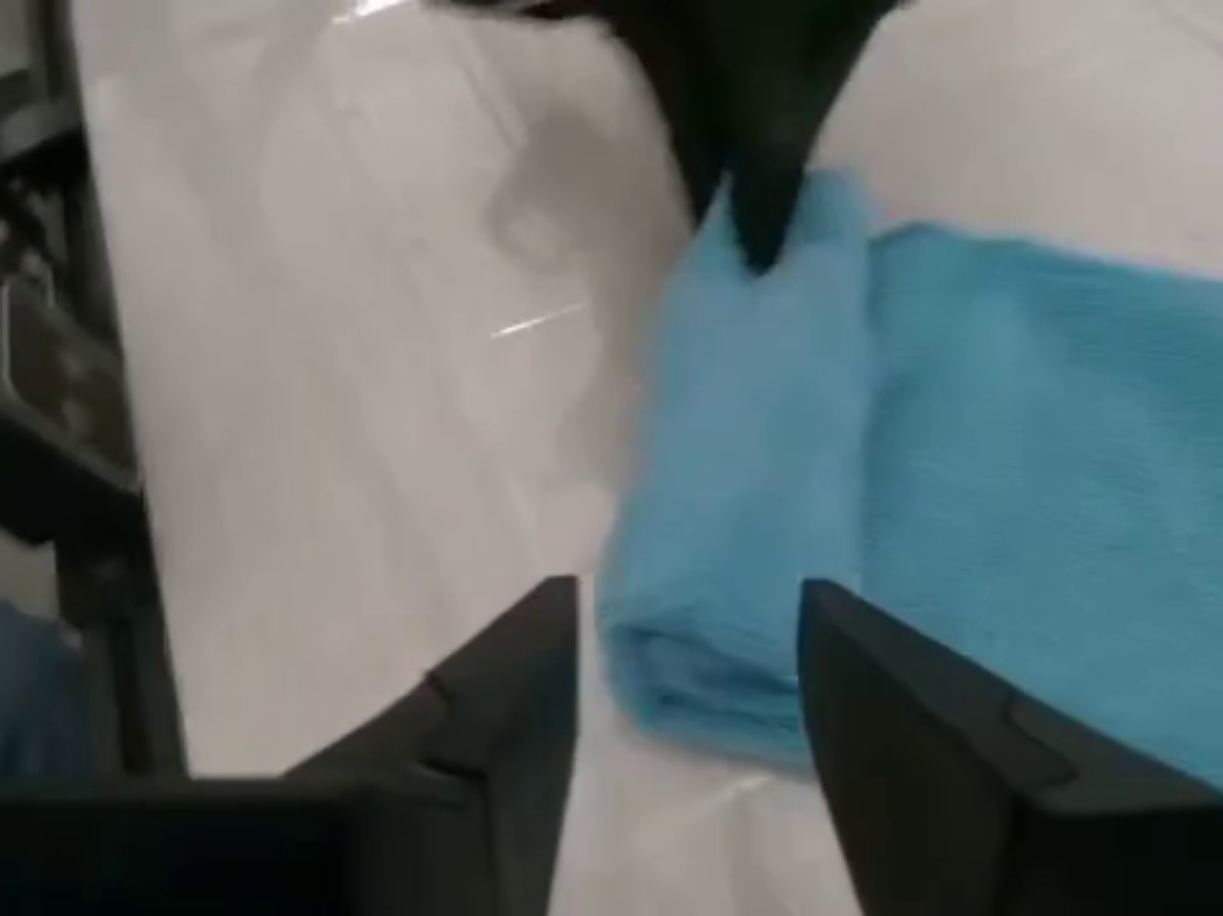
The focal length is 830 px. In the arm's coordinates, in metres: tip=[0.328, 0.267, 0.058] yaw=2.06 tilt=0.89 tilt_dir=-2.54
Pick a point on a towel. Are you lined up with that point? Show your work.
Towel: at (1088, 451)
Going straight down, the gripper lands at: (715, 715)
Offset right in the image ≈ 0.090 m
Offset up in the image ≈ 0.060 m
Image right, in the arm's axes = (cos(yaw), sin(yaw)) = (cos(2.06), sin(2.06)) = (-0.470, 0.883)
Image up, in the arm's axes = (-sin(yaw), cos(yaw)) = (-0.883, -0.470)
Move = offset right · image right + offset up · image up = 0.090 · (-0.470, 0.883) + 0.060 · (-0.883, -0.470) = (-0.095, 0.051) m
Goal = tip + move = (0.328, 0.267) + (-0.095, 0.051) = (0.233, 0.318) m
Length of the move = √((-0.095)² + 0.051²) = 0.108 m
Lined up (within 0.02 m)? 0.108 ≥ 0.02, so no
